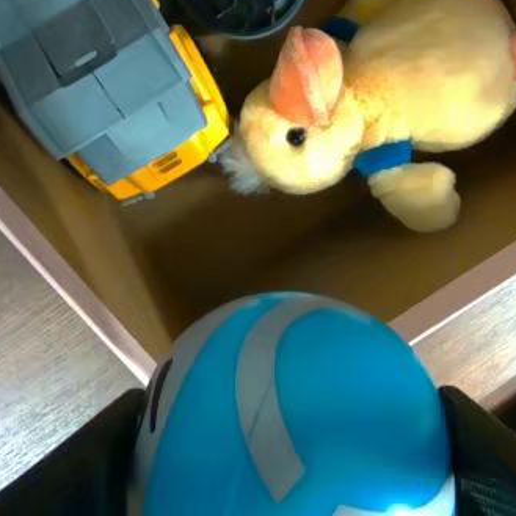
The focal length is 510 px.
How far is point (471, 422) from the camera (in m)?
0.077
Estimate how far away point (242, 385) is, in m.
0.076
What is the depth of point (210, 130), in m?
0.176
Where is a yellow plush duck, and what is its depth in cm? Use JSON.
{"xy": [422, 83], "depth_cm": 17.5}
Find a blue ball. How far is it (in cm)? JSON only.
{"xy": [292, 428], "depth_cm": 7.2}
